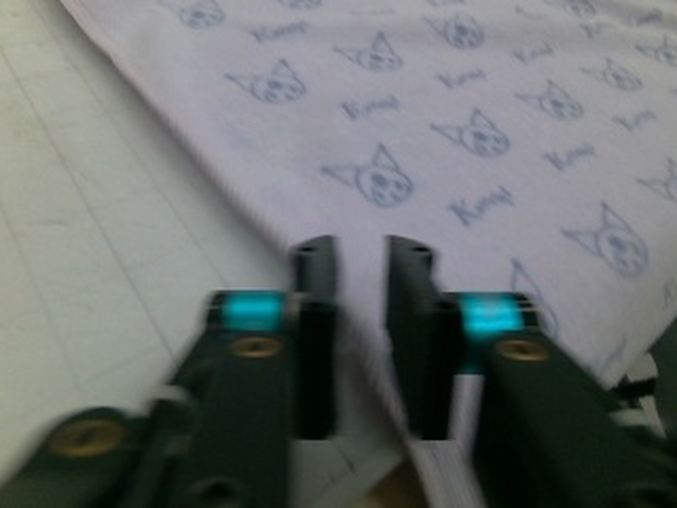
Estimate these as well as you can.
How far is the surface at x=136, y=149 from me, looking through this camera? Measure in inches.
It's 5.8in away.
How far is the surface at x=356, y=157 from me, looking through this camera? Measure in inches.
It's 6.3in away.
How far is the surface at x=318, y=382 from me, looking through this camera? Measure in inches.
It's 3.2in away.
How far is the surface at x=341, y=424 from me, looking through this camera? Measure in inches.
It's 3.5in away.
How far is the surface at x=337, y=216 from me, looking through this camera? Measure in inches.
It's 5.3in away.
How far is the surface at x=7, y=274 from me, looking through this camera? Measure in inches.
It's 4.4in away.
